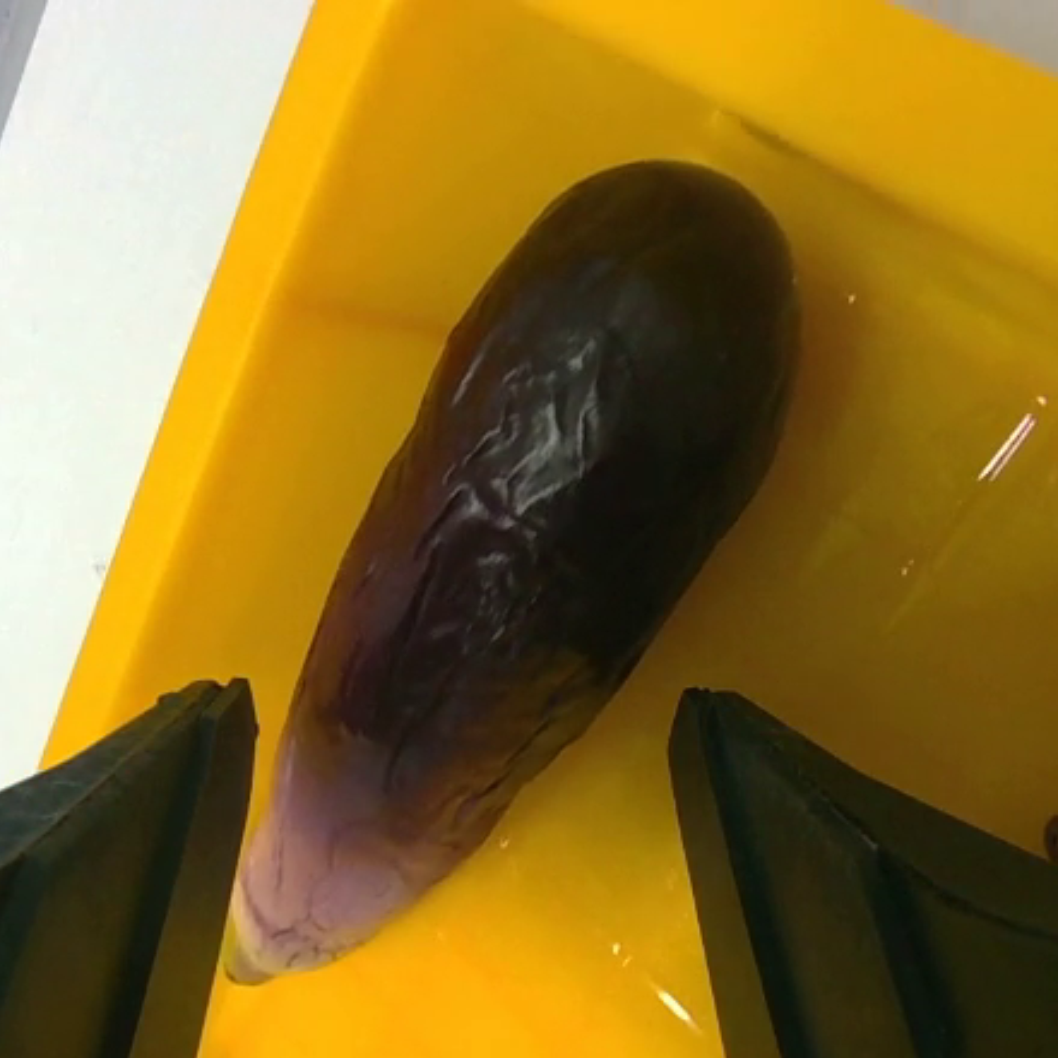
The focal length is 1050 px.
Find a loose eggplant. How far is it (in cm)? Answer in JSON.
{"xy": [554, 482], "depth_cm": 11.1}
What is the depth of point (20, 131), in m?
0.25
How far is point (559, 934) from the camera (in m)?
0.17
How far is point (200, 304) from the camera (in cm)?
21.8
